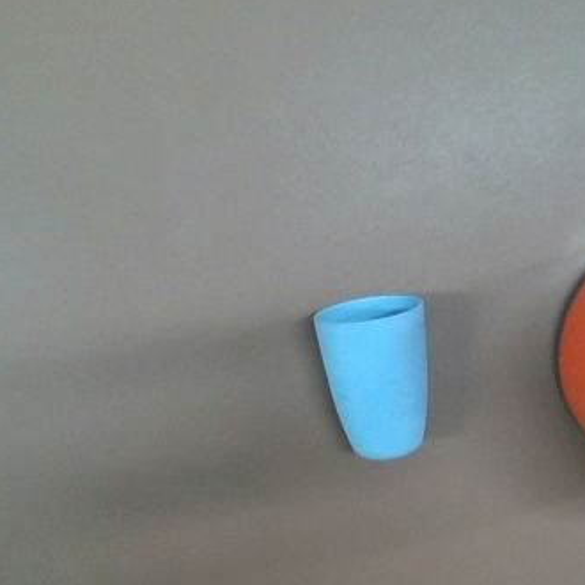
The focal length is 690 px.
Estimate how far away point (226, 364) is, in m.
0.523
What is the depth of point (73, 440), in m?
0.541
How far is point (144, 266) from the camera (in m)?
0.506
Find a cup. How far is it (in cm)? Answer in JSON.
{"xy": [373, 335], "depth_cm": 44.4}
